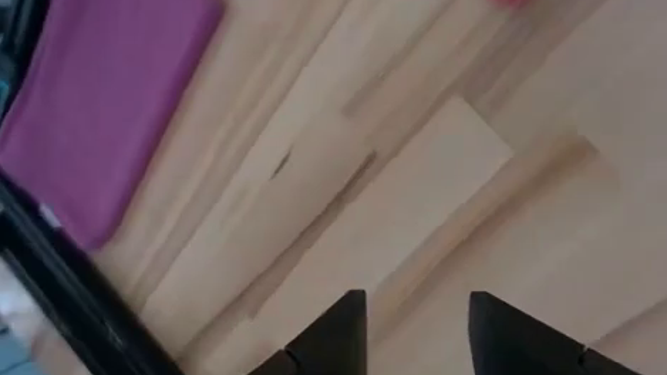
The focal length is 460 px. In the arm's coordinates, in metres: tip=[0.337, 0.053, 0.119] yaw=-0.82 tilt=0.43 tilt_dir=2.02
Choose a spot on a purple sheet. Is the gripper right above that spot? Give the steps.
Purple sheet: at (131, 24)
Where the gripper would land: (504, 221)
Error right in the picture ≈ -0.227 m
Error up in the picture ≈ 0.107 m
Picture right, in the arm's axes = (cos(yaw), sin(yaw)) = (cos(-0.82), sin(-0.82)) = (0.682, -0.731)
Picture up, in the arm's axes = (-sin(yaw), cos(yaw)) = (0.731, 0.682)
Move = error right × picture right + error up × picture up = -0.227 × (0.682, -0.731) + 0.107 × (0.731, 0.682) = (-0.077, 0.239) m
New position = tip + move = (0.337, 0.053) + (-0.077, 0.239) = (0.260, 0.292) m
Length of the move = √((-0.077)² + 0.239²) = 0.251 m
Lined up (within 0.02 m)? 0.251 ≥ 0.02, so no
